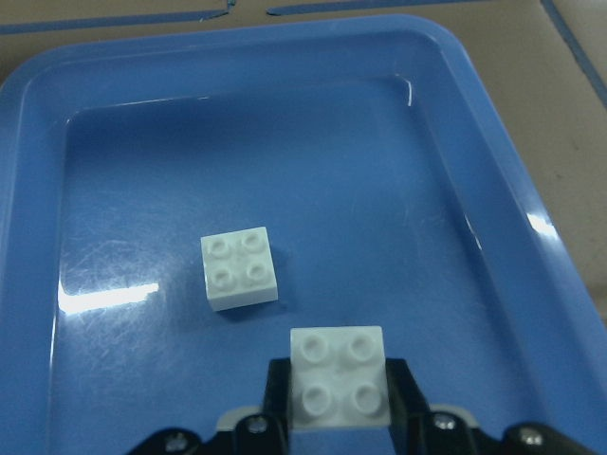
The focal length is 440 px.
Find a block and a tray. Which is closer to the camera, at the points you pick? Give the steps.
Block: pixel (237, 258), depth ≈ 20.6 cm
Tray: pixel (351, 136), depth ≈ 26.5 cm
Compare the depths: 20.6 < 26.5
Answer: block
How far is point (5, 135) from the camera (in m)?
0.221
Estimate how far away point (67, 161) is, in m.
0.249
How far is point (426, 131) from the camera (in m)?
0.268
